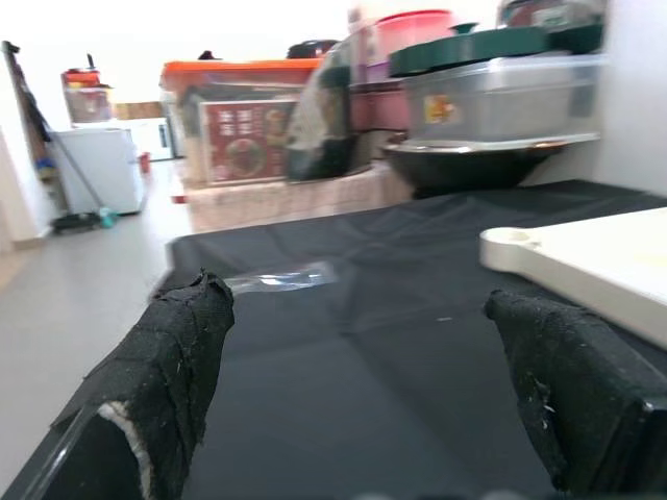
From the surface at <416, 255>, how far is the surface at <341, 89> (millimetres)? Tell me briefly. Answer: 603 mm or so.
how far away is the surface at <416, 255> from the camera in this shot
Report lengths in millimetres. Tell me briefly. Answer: The depth is 474 mm.
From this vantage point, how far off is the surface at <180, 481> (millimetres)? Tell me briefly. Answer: Close to 72 mm.
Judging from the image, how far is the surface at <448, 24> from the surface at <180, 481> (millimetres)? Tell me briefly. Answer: Estimated: 1113 mm.
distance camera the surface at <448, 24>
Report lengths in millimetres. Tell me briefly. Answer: Close to 992 mm.
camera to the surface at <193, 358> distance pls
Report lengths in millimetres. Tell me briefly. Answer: Looks like 77 mm.
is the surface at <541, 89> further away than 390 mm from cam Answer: Yes.
